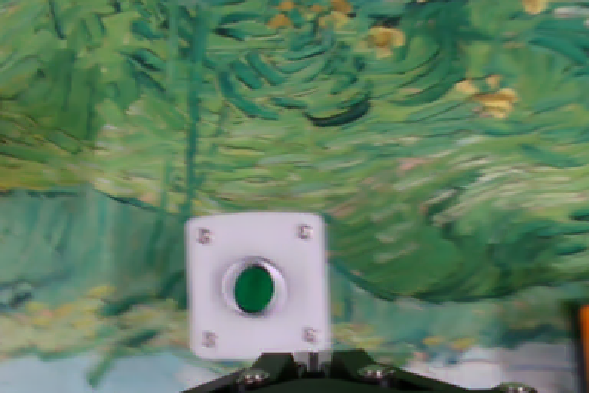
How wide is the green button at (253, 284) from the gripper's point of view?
20 mm.

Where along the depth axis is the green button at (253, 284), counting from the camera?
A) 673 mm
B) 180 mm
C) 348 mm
C

